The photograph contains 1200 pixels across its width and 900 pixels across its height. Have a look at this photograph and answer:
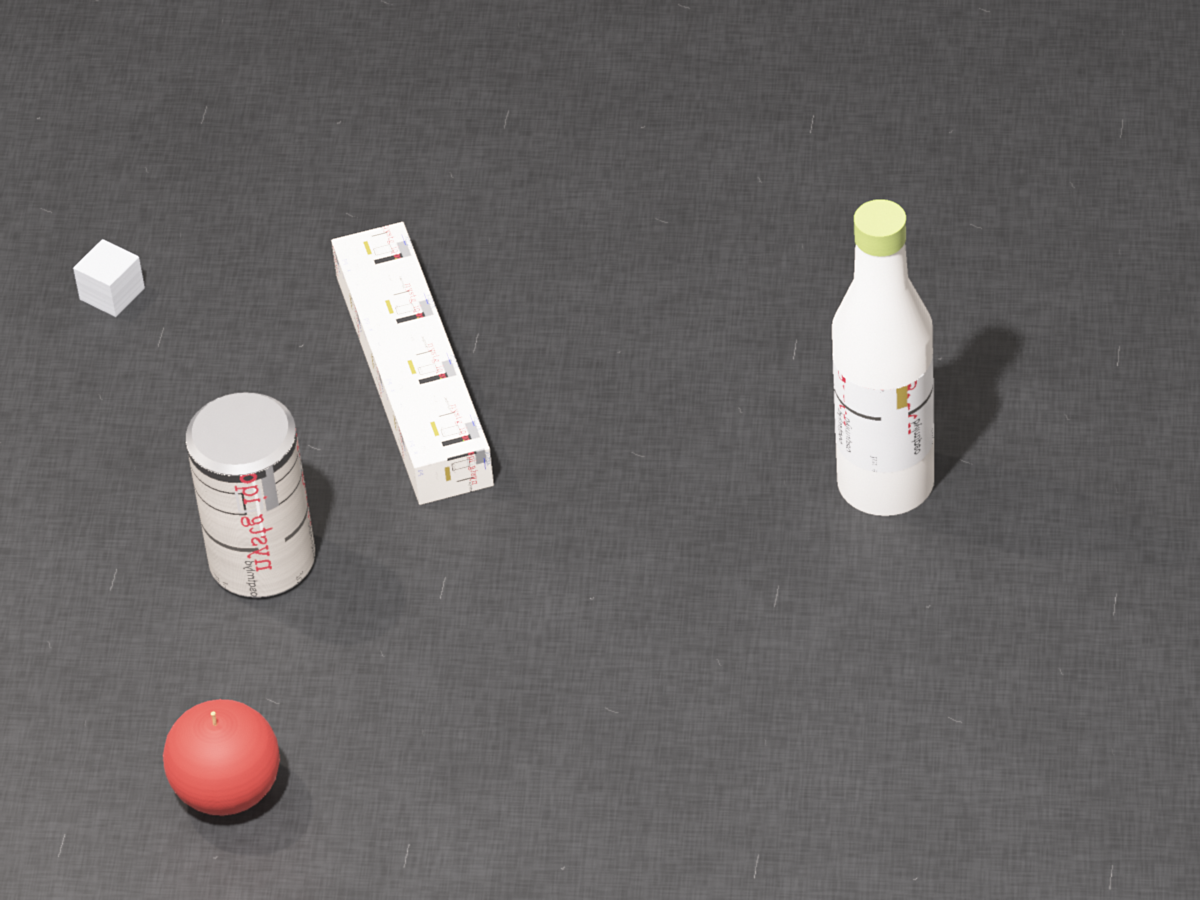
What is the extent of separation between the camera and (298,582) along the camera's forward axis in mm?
2939

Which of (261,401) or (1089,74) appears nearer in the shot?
(261,401)

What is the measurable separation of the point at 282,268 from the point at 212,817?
1.475ft

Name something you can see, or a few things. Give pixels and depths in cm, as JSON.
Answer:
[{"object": "can", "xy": [251, 494], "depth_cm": 286.3}, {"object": "cube", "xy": [109, 278], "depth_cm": 308.7}]

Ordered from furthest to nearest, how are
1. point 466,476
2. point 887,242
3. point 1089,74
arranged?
point 1089,74 → point 466,476 → point 887,242

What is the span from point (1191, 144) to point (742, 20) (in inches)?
12.75

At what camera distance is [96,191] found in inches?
125.35

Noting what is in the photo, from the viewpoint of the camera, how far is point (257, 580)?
2922mm

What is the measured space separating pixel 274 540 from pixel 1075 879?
52.8cm

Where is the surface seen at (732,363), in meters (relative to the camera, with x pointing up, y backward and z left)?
(0.055, -3.046, -0.084)

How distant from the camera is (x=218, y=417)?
287.5cm

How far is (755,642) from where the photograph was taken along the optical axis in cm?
289.2

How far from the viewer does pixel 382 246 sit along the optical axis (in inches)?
121.38

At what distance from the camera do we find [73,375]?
307.3 centimetres

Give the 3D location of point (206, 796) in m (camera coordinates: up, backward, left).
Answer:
(-0.202, -2.792, 0.229)

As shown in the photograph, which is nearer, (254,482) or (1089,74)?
(254,482)

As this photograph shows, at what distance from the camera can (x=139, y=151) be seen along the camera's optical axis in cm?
320.7

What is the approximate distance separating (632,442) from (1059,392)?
10.66 inches
